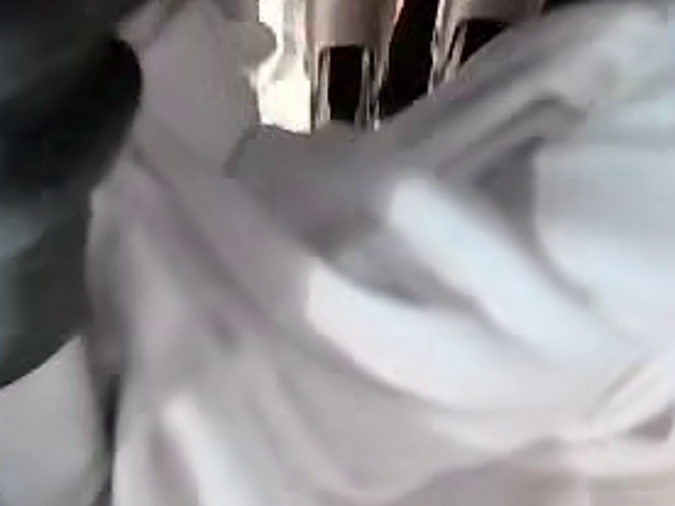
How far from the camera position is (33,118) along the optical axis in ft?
0.212

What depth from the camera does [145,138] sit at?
0.094 metres

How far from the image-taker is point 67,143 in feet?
0.223

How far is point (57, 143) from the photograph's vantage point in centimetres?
6.7

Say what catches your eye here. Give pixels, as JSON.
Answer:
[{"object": "folds", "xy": [473, 321]}]

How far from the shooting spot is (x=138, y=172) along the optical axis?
8.3 cm

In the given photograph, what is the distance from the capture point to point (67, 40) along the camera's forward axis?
0.062m

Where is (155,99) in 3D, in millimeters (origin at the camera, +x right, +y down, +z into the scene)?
(-24, -20, 100)

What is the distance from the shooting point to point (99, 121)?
0.229ft

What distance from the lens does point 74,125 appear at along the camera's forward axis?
0.068m
